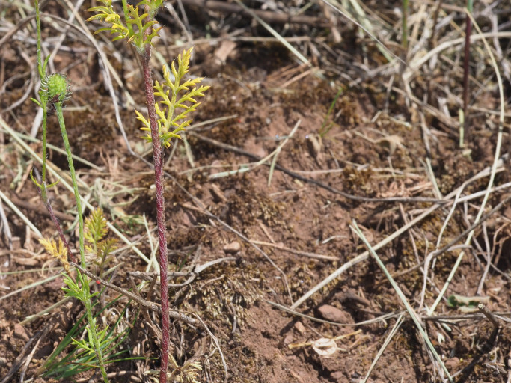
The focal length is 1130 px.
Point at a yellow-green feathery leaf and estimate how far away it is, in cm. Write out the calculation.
Position in the image: (175, 99)
Edges: (162, 143), (191, 48)
Size in pixels = √((191 − 162)² + (143 − 48)²) = 99 px
Physical size ≈ 3.8 cm
Distance from the camera = focal length × physical size / size in pixels = 1130 × 3.8 / 99 = 43.4 cm
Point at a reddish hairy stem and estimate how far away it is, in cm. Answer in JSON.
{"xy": [159, 194], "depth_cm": 42.9}
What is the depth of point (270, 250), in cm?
54.9
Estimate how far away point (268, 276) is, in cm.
53.7
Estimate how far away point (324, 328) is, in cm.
53.0
